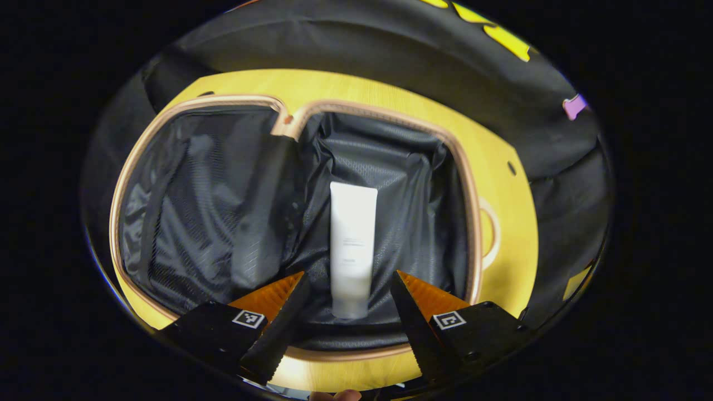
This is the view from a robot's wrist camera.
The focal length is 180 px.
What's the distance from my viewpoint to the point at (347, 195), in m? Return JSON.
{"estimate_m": 0.190}
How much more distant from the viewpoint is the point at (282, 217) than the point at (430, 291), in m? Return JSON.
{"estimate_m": 0.041}
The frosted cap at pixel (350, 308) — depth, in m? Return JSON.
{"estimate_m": 0.157}
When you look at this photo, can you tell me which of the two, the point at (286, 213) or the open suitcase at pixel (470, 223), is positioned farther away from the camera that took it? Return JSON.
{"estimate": "open suitcase at pixel (470, 223)"}
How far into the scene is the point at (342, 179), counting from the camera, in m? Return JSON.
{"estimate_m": 0.214}
